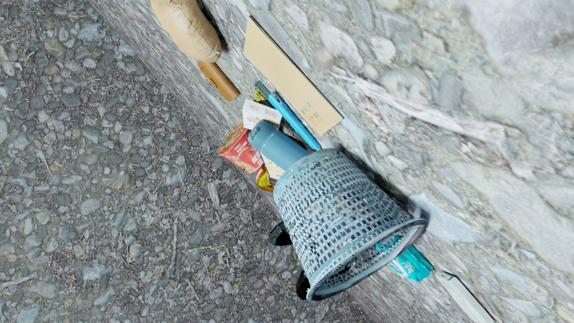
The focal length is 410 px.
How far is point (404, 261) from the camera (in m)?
0.842
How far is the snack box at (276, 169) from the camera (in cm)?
97.9
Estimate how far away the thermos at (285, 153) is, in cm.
86.5
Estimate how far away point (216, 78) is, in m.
1.057
